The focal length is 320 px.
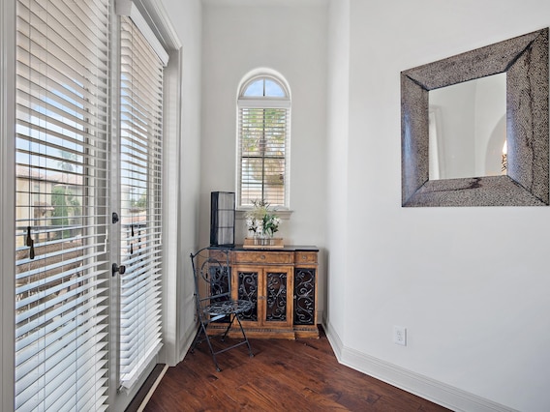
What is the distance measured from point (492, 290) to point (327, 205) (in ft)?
5.10

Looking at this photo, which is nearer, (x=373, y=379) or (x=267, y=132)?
(x=373, y=379)

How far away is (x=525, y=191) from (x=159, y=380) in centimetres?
244

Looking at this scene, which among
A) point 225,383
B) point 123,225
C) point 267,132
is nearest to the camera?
point 123,225

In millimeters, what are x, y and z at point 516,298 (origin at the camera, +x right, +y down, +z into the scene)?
(1305, 500, 1731)

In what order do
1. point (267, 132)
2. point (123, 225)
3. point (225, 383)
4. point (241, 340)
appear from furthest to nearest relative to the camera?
point (267, 132) → point (241, 340) → point (225, 383) → point (123, 225)

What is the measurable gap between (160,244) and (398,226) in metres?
1.62

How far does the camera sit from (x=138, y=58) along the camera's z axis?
5.79 ft

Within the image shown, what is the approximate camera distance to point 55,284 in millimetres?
1117

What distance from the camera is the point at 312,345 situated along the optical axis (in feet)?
8.82

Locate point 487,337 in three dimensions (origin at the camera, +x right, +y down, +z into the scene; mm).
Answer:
(1208, 746, 1820)

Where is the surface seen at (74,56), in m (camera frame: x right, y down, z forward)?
(-0.76, -0.57, 1.19)

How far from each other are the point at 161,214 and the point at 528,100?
2257mm

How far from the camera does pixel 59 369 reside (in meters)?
1.11

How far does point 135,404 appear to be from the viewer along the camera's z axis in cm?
178

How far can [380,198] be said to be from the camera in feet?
7.43

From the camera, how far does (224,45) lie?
10.4 feet

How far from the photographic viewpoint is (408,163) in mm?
2134

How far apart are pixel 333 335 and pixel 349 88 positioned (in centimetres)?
202

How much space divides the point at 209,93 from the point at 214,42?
511mm

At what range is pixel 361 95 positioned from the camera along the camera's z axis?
2.36 meters

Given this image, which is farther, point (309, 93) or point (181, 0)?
point (309, 93)

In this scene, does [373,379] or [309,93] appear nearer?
[373,379]
